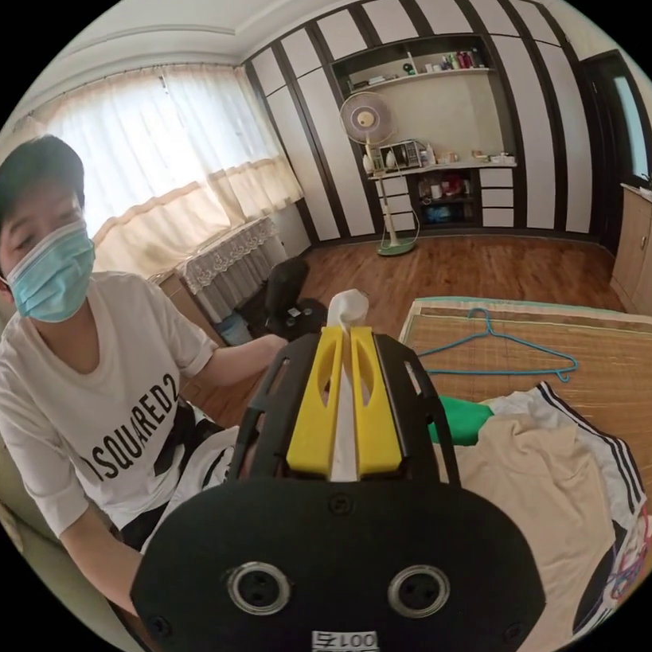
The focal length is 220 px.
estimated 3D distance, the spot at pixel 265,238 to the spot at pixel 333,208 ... 1.38 metres
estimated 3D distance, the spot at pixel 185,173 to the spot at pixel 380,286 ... 2.10 metres
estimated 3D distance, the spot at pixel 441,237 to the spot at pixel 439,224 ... 0.16 metres
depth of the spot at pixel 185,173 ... 1.49 metres
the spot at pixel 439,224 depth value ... 2.34 metres
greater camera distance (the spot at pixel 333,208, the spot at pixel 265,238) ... the spot at pixel 333,208
